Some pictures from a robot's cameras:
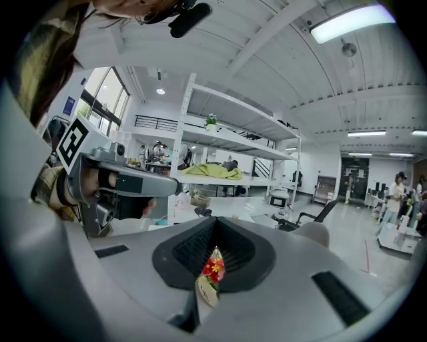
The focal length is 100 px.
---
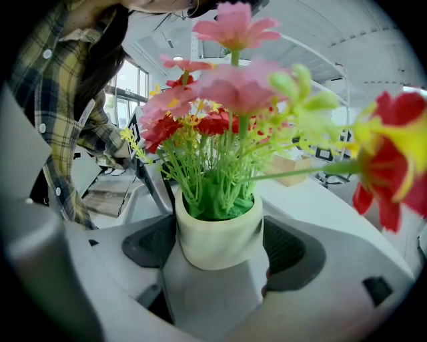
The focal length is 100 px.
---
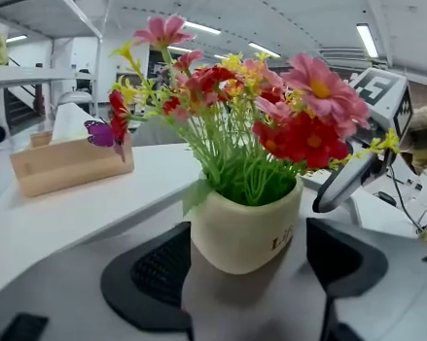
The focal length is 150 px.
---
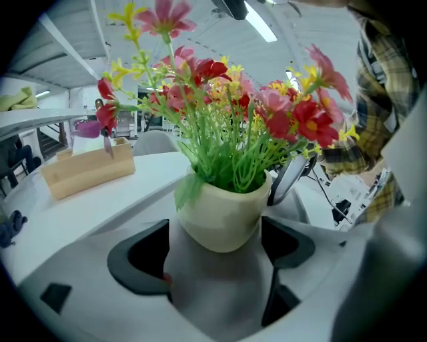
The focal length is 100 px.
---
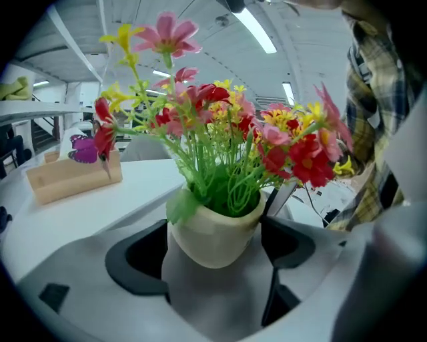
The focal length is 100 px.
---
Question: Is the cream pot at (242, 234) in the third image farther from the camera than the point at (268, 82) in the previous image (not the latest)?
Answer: No

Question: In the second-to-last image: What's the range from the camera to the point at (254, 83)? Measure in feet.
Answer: 9.9

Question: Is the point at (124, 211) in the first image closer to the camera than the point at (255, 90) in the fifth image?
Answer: Yes

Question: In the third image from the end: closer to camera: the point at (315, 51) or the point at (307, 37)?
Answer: point at (307, 37)

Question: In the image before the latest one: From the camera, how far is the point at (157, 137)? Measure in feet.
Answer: 2.6

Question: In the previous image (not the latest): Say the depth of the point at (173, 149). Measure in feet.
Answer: 2.7

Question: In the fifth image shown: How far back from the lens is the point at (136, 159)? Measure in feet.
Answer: 2.4

